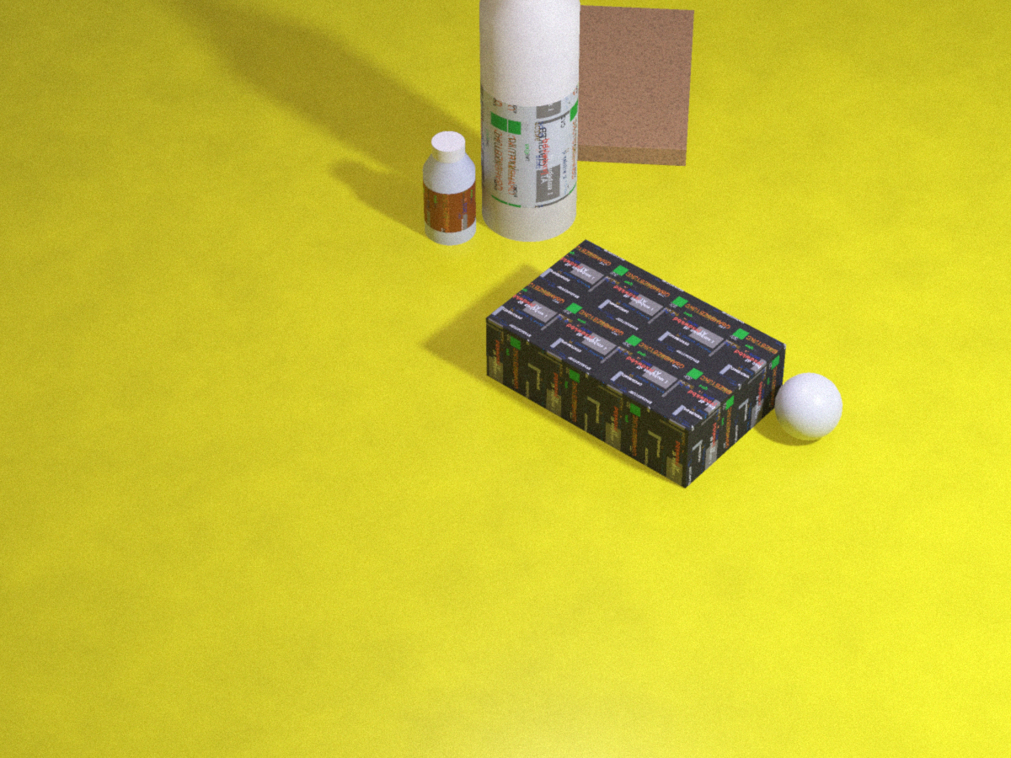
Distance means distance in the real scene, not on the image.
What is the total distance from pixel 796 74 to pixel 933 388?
0.463m

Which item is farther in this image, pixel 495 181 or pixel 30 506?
pixel 495 181

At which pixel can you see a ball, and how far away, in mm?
(808, 406), 2202 mm

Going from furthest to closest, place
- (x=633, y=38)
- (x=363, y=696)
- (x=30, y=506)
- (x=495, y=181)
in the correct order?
(x=633, y=38)
(x=495, y=181)
(x=30, y=506)
(x=363, y=696)

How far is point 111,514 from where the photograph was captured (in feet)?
7.153

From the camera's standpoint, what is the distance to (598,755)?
6.538ft

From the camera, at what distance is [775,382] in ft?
7.370

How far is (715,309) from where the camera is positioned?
2260mm

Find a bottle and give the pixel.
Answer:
(449, 191)

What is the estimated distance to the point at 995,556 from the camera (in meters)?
2.141

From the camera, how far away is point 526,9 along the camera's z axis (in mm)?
2270

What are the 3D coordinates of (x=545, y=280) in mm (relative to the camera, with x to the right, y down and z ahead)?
(35, -86, 2289)

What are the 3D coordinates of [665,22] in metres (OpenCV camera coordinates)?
(0.161, -0.357, 2.651)

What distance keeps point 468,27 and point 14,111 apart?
463 millimetres

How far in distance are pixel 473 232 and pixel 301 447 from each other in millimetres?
312

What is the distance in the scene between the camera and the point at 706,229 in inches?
96.29

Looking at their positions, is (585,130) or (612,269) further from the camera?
(585,130)

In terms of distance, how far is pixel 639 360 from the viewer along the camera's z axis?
7.261ft

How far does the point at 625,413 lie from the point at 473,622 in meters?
0.232
